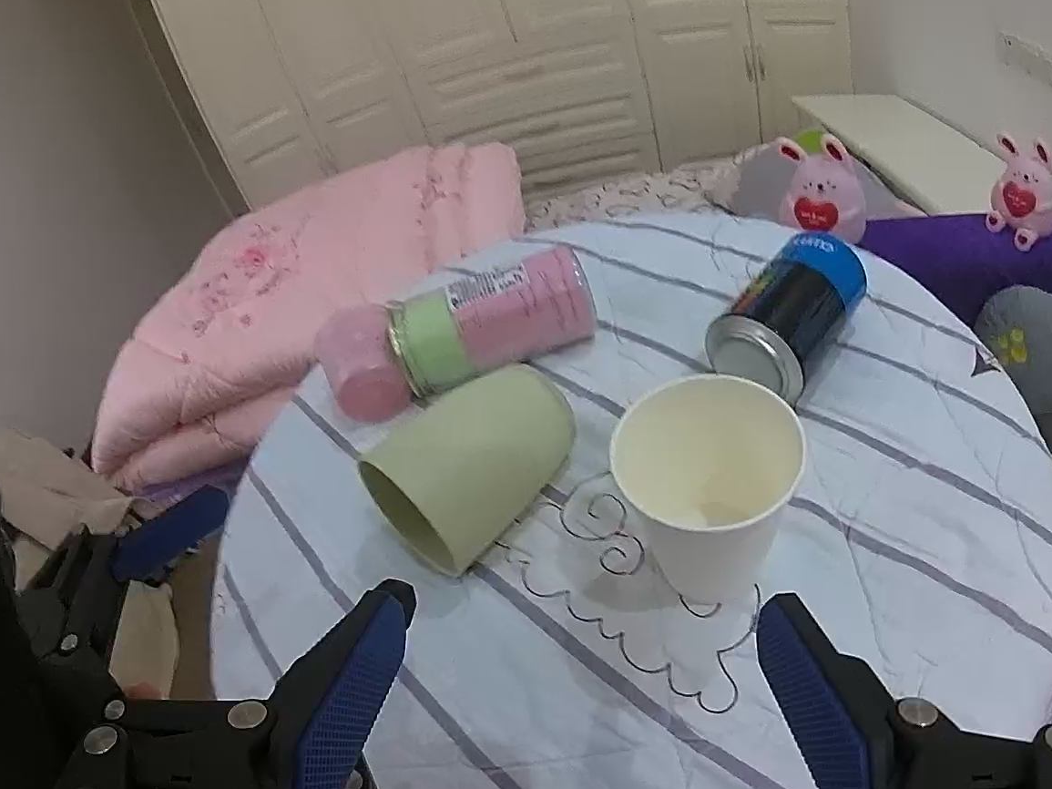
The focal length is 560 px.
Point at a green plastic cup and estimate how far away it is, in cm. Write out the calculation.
Pixel: (466, 466)
Edges: (432, 403), (521, 517)
Size in the image = √((521 − 432)² + (517 − 403)²) = 145 px
Actual size ≈ 7.3 cm
Depth = focal length × actual size ÷ size in the image = 560 × 7.3 ÷ 145 = 28.2 cm
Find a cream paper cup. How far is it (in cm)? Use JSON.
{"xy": [712, 488], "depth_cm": 25.5}
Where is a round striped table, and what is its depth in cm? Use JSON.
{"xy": [589, 743], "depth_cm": 21.9}
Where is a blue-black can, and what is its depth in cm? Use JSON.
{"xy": [790, 320], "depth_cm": 28.1}
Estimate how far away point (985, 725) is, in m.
0.176
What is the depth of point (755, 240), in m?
0.429
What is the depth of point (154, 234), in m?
2.208
